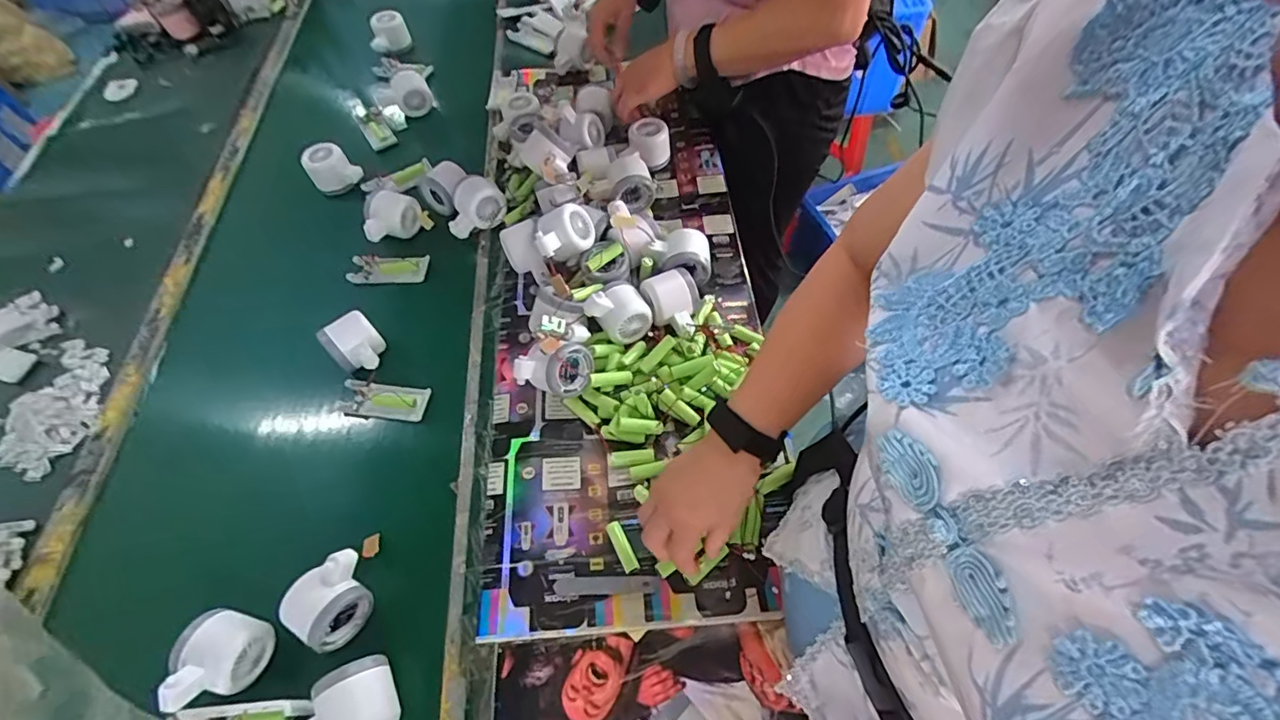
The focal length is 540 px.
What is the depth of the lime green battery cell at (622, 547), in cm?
51.9
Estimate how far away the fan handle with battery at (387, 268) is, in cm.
73.0
